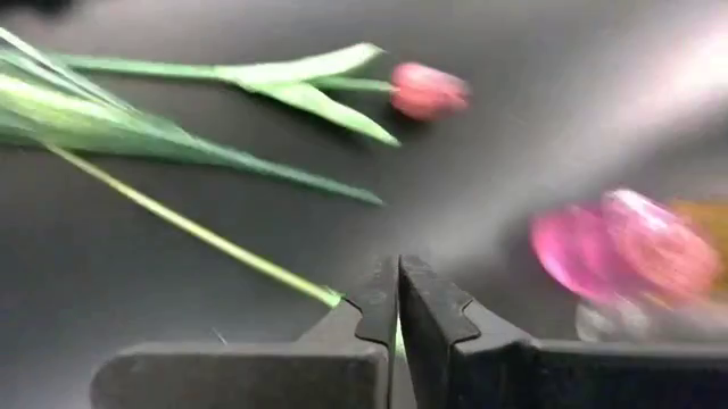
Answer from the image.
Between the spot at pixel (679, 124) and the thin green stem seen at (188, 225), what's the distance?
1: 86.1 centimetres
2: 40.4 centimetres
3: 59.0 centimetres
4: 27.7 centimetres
2: 40.4 centimetres
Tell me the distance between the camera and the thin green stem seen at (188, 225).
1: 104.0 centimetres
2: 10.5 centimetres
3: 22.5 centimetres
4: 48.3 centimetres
3: 22.5 centimetres
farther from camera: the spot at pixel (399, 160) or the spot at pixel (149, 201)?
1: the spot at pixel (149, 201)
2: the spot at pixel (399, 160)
2: the spot at pixel (399, 160)
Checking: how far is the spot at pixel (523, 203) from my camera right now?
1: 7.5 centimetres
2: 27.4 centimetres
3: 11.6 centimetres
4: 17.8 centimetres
2: 27.4 centimetres
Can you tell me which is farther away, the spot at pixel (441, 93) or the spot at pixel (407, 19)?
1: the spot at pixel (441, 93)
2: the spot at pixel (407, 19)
2: the spot at pixel (407, 19)
